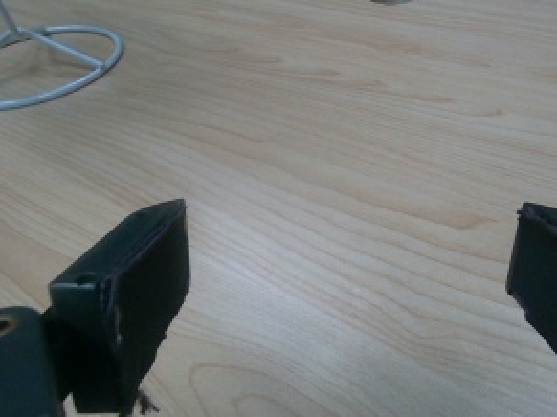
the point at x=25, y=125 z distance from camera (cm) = 29.4
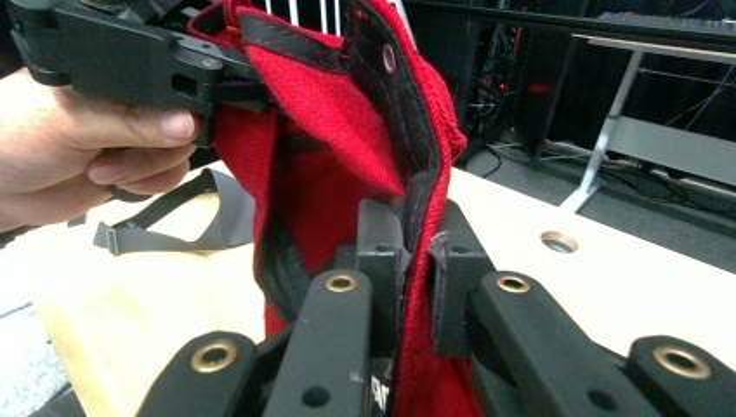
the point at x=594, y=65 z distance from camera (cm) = 186.3
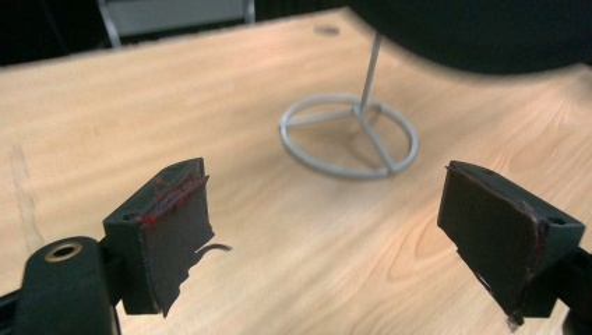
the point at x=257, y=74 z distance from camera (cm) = 40.3
